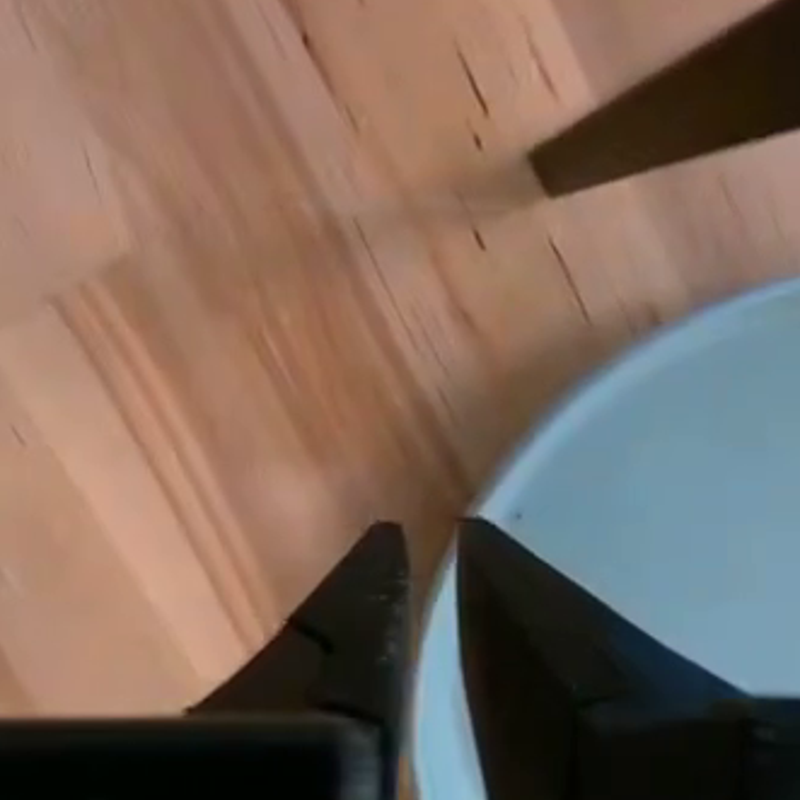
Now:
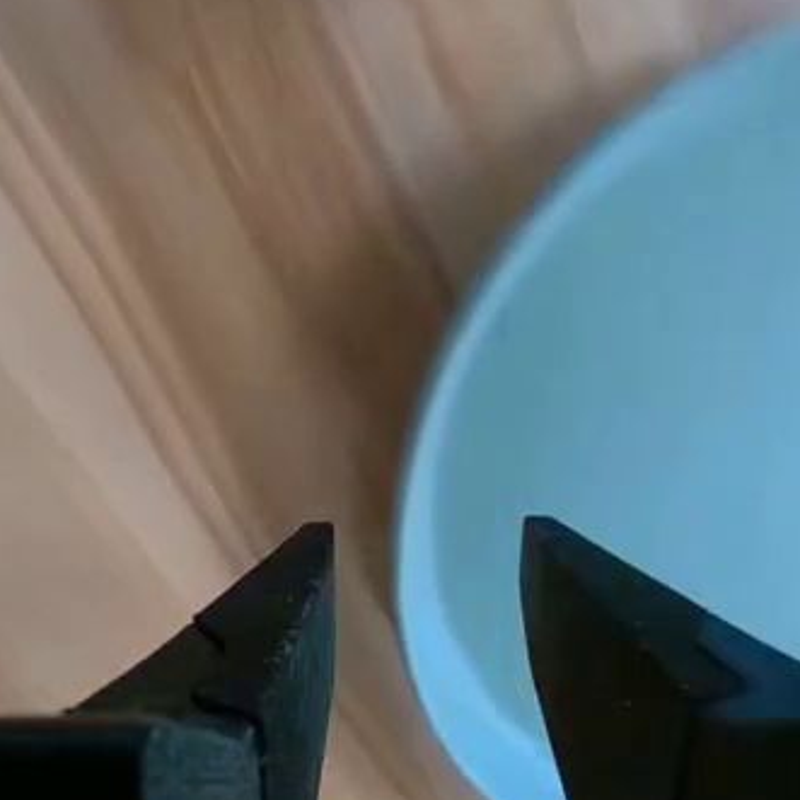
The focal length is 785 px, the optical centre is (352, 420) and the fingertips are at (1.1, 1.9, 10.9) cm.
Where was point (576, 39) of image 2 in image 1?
[575, 295]
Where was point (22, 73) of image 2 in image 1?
[135, 323]
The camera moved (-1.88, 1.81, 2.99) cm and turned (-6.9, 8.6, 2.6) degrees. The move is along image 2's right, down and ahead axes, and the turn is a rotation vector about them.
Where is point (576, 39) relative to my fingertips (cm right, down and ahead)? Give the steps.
Same point in image 1: (575, 295)
Lens distortion: small
With the camera's turn undone = (575, 295) rotated by (6.9, -8.6, -2.6) degrees = (448, 194)
Disparity in y = 194 - 39 = 155 px
Pixels from centre = 194 - 420 = -226 px
Depth = (focal length · move down - pixels from centre · move ahead) / disparity = (785 · 1.81 - (-226) · 2.99) / 155 = (1420.85 - (-675.74)) / 155 = 2096.59 / 155 = 13.5 cm
Right of the camera = (x - centre x) · depth / focal length = (576 - 352) · 13.5 / 785 = 3.9 cm
Down from the camera = (y - centre y) · depth / focal length = (39 - 420) · 13.5 / 785 = -6.6 cm
Offset = (right, down, depth) - fingertips = (3.9, -6.6, 13.5) - (1.1, 1.9, 10.9) = (2.8, -8.5, 2.6) cm
Would the fingertips close on that exact spot? no
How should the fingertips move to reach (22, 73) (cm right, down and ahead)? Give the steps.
Same point in image 1: (135, 323)
Lens distortion: small
With the camera's turn undone = (135, 323) rotated by (6.9, -8.6, -2.6) degrees = (-12, 230)
Disparity in y = 230 - 73 = 157 px
Pixels from centre = 230 - 420 = -190 px
Depth = (focal length · move down - pixels from centre · move ahead) / disparity = (785 · 1.81 - (-190) · 2.99) / 157 = (1420.85 - (-568.1)) / 157 = 1988.95 / 157 = 12.7 cm
Right of the camera = (x - centre x) · depth / focal length = (22 - 352) · 12.7 / 785 = -5.3 cm
Down from the camera = (y - centre y) · depth / focal length = (73 - 420) · 12.7 / 785 = -5.6 cm
Offset = (right, down, depth) - fingertips = (-5.3, -5.6, 12.7) - (1.1, 1.9, 10.9) = (-6.4, -7.5, 1.8) cm
Would the fingertips close on that exact spot? no
